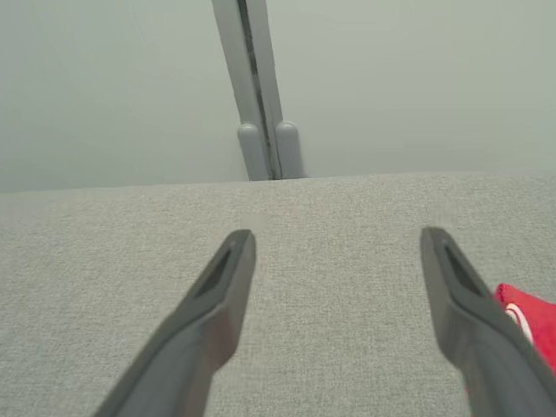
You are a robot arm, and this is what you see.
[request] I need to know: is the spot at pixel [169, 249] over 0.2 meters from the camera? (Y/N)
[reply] Y
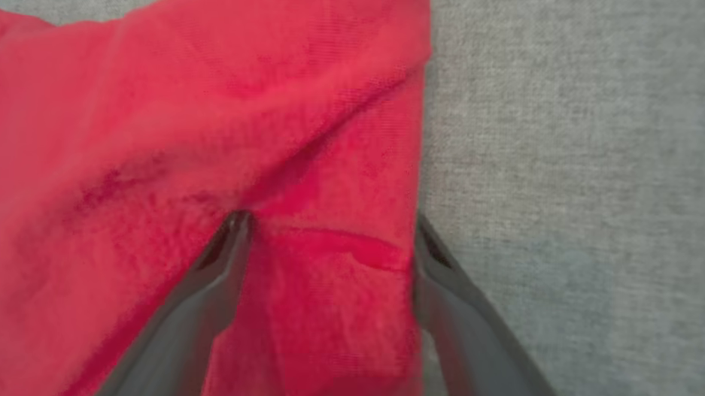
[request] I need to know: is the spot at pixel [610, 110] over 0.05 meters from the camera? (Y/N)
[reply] Y
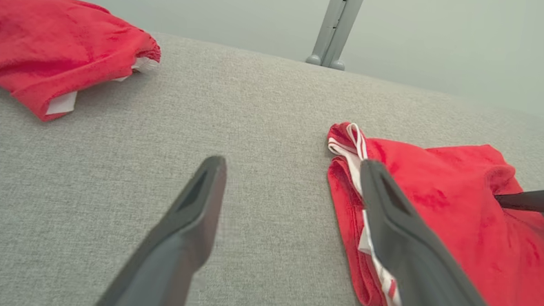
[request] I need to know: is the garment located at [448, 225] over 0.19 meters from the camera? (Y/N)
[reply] Y
